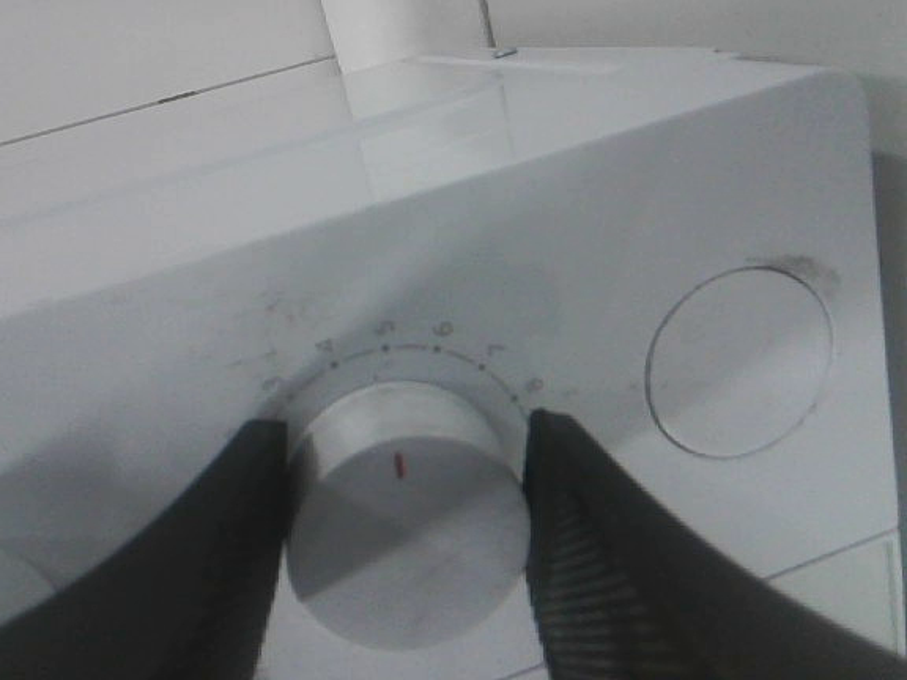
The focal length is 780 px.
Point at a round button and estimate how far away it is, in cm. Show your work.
Pixel: (737, 364)
Endpoints: (658, 427), (819, 298)
Size in the image = sqrt((819 - 658)**2 + (427 - 298)**2) = 206 px
Real size ~ 3.5 cm
Depth = focal length * real size / size in the image = 780 * 3.5 / 206 = 13.3 cm
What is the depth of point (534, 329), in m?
0.128
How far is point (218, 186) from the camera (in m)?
0.168
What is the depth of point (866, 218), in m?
0.135
